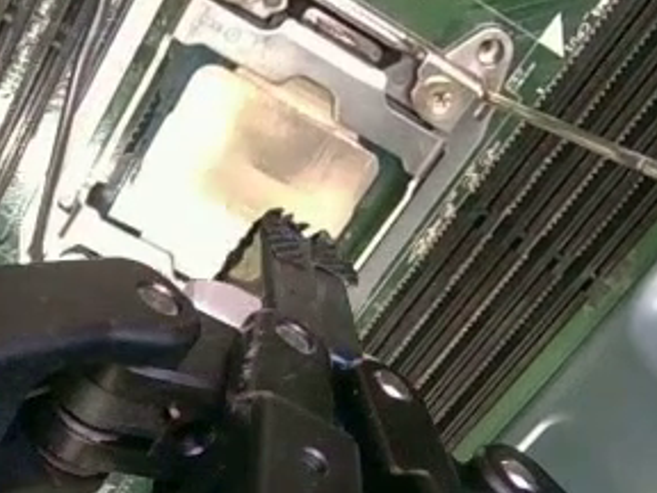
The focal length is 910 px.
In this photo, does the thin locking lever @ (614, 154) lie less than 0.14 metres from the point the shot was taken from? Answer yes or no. No.
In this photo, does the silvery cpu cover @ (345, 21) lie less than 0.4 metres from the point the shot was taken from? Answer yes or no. Yes.
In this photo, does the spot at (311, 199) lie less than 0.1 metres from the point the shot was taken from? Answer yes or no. No.
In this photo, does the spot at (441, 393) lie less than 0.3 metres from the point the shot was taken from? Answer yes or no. Yes.
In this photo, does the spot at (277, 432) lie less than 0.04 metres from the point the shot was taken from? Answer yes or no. No.
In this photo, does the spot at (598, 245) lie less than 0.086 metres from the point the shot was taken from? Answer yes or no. No.
